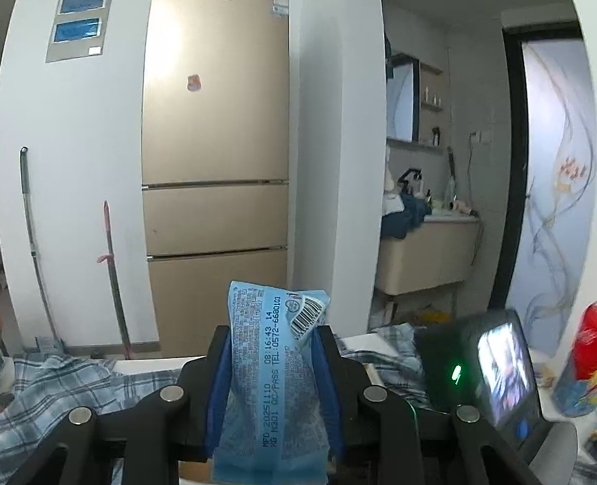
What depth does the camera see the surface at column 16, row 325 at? 147.7 cm.
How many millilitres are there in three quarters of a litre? There are 750 millilitres in three quarters of a litre.
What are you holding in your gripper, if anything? I'm holding a light blue plastic packet with printed text and a barcode on it.
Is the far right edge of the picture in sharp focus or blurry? Somewhat blurry
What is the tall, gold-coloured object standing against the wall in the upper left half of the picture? It is a refrigerator with three door sections.
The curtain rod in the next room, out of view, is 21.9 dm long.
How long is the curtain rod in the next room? 21.9 dm
